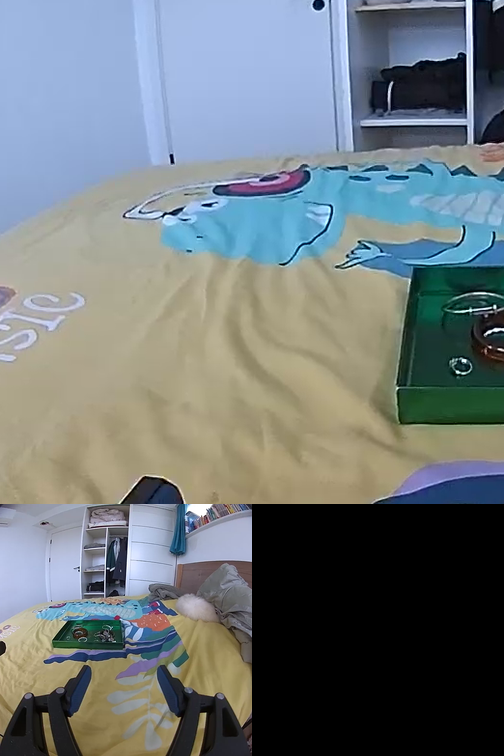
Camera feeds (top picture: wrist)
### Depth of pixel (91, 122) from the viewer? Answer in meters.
2.495 meters

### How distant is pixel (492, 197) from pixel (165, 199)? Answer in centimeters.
62.8 centimeters

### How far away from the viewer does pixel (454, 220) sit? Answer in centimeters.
80.8 centimeters

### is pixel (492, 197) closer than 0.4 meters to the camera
no

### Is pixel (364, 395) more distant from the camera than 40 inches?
no

